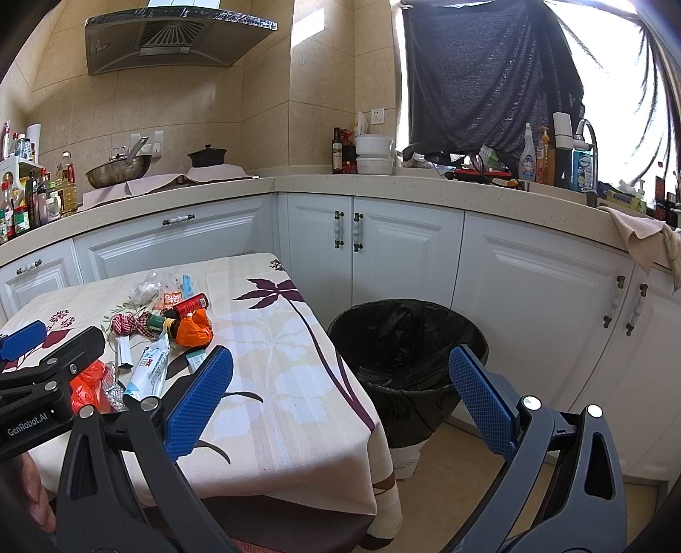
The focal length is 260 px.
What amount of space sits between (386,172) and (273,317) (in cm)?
102.6

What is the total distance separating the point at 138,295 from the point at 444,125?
1310 mm

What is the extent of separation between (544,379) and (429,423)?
41.1 cm

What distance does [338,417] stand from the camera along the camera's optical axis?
0.637 feet

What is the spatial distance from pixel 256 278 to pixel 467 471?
84.2 cm

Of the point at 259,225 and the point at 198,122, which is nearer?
the point at 259,225

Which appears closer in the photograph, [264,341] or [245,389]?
[245,389]

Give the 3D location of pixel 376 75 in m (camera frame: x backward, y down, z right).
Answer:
(-1.103, -1.064, 0.184)

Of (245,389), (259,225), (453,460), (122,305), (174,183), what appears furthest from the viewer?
(259,225)

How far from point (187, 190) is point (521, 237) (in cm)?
95.5

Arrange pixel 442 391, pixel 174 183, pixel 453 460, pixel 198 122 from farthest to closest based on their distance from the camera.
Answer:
pixel 198 122
pixel 174 183
pixel 453 460
pixel 442 391

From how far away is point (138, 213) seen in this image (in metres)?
0.625

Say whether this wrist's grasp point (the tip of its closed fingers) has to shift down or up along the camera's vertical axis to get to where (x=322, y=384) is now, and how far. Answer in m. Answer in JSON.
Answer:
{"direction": "down", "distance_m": 0.066}

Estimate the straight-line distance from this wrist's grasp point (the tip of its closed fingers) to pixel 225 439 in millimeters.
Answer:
137

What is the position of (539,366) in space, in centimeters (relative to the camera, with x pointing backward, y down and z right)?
(-48.2, 22.8, 48.8)

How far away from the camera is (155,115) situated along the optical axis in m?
0.917

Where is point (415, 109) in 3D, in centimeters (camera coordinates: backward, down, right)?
(-112.2, -85.1, 38.1)

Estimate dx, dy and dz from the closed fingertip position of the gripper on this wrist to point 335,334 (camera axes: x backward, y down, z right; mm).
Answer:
(-312, 67, -11)

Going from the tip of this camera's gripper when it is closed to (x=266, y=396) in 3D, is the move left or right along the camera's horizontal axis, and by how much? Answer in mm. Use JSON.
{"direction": "left", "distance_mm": 69}

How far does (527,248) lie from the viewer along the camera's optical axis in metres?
0.458

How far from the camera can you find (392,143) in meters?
1.147

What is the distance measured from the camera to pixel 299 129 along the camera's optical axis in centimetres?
106.4

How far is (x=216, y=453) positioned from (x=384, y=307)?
1.417 ft

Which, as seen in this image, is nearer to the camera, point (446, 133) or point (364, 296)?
point (364, 296)

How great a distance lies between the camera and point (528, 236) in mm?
448

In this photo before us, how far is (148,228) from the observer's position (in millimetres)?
675

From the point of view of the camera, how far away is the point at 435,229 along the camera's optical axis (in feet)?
2.012
